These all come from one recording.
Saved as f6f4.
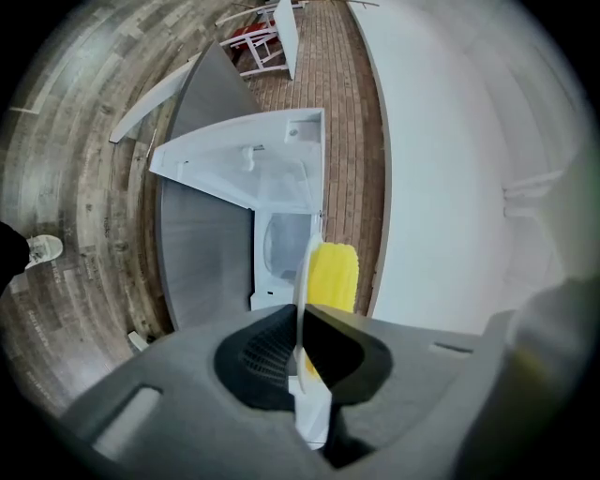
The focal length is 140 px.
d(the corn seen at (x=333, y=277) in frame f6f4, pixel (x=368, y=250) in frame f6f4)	34.9 inches
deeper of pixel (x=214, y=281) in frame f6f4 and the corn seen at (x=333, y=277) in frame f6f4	pixel (x=214, y=281) in frame f6f4
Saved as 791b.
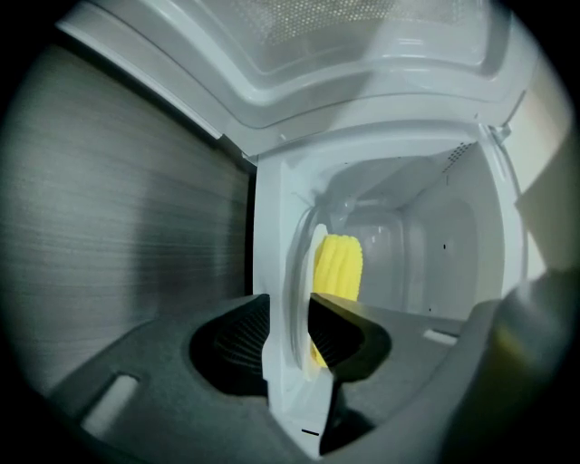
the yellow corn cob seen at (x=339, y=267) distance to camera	4.9 inches
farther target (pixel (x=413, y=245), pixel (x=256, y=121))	pixel (x=413, y=245)
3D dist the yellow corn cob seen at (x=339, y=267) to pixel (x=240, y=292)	3.9 inches
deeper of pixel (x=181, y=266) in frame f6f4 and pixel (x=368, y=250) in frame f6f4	pixel (x=368, y=250) in frame f6f4
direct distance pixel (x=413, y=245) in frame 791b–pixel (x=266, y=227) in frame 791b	11.6 inches
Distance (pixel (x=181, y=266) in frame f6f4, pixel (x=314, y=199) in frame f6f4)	12.3 inches
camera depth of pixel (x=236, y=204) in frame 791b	4.9 inches
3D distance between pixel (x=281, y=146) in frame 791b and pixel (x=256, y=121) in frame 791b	1.2 inches
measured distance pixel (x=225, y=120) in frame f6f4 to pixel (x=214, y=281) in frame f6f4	16.8 inches
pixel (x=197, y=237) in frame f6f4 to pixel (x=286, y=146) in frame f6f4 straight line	10.8 inches
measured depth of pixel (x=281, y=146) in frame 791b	4.2 inches
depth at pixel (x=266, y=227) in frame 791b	4.5 inches
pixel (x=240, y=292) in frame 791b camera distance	4.8 inches
